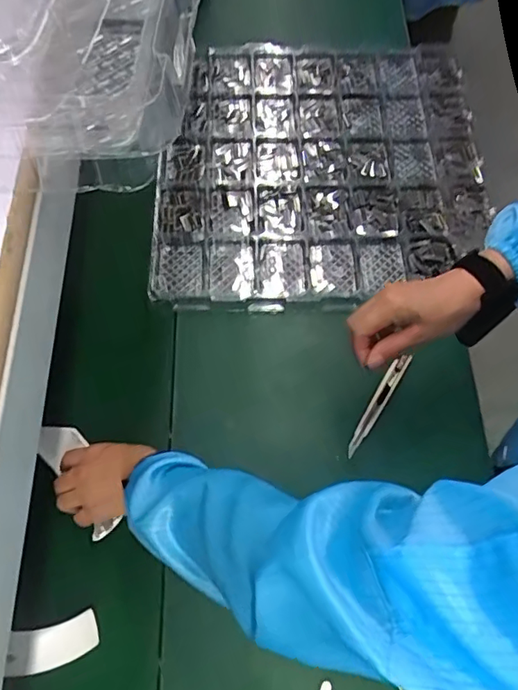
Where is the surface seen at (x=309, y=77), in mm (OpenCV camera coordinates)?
(85, -452, 887)

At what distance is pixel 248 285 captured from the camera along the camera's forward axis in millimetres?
730

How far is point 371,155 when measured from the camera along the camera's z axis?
823 mm

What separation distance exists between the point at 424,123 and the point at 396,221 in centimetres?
20.8

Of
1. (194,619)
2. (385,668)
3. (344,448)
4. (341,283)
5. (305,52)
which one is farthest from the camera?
(305,52)

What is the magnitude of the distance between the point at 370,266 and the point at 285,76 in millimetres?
389

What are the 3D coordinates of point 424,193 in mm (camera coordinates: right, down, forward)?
(250, -229, 793)

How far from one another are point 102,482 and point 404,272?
1.576 feet

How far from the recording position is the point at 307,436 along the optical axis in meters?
0.611

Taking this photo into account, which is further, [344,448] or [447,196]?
[447,196]

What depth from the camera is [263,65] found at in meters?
0.908

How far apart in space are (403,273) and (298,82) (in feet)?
1.297

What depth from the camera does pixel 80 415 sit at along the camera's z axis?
691 millimetres

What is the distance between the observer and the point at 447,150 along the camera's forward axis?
2.722 ft

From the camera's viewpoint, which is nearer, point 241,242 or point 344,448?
point 344,448

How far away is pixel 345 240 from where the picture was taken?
75.7 centimetres

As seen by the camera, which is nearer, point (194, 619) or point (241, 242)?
point (194, 619)

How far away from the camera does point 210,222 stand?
77.3 centimetres

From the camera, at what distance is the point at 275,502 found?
0.371m

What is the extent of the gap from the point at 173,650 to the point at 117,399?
1.026ft

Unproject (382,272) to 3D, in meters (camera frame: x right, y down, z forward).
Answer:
(0.173, -0.102, 0.739)

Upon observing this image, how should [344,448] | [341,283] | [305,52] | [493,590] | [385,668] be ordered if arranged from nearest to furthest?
[493,590], [385,668], [344,448], [341,283], [305,52]

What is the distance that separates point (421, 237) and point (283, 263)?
0.665ft
